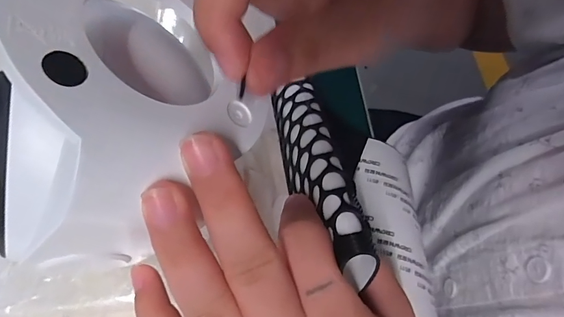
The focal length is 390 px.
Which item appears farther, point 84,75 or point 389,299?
point 389,299

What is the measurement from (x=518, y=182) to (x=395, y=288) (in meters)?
0.11

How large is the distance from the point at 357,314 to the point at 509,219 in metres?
0.13

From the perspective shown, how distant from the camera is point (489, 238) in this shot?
232 mm

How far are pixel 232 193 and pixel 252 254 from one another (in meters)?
0.02

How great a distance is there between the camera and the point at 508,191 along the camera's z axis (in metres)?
0.22

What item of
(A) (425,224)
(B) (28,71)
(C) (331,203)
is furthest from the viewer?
(A) (425,224)

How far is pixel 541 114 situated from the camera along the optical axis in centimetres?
20.8

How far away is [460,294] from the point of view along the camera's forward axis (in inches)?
10.17

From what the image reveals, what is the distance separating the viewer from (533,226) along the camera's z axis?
207 millimetres

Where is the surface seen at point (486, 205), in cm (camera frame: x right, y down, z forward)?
(12.0, 2.8, 23.2)

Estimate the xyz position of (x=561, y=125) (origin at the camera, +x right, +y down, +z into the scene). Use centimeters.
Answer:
(14.2, -1.7, 20.0)

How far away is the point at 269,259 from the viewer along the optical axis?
0.12 metres

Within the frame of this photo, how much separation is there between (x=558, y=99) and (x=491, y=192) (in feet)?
0.20

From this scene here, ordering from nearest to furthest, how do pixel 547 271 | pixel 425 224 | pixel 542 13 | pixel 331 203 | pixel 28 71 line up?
1. pixel 28 71
2. pixel 331 203
3. pixel 547 271
4. pixel 542 13
5. pixel 425 224

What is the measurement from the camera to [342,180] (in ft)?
0.52

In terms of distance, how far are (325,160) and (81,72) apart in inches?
3.83

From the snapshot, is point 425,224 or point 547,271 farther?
point 425,224

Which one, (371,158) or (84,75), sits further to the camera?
(371,158)

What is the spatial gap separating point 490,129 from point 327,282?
173 mm

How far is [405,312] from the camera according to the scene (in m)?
0.16

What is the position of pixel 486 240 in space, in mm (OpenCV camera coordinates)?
(122, 49, 235)

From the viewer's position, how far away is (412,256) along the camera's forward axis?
0.753ft
